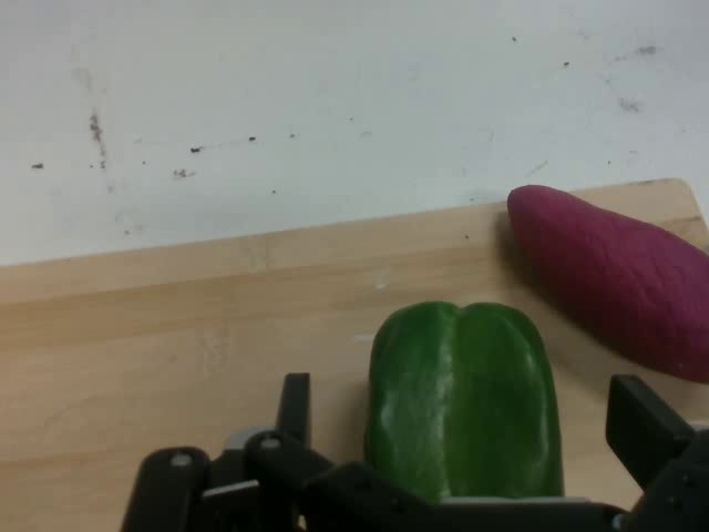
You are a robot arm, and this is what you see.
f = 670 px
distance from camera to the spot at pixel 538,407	8 inches
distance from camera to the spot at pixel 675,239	10 inches
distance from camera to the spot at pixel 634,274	10 inches
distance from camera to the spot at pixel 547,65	14 inches
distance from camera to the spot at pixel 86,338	11 inches
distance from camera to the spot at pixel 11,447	11 inches
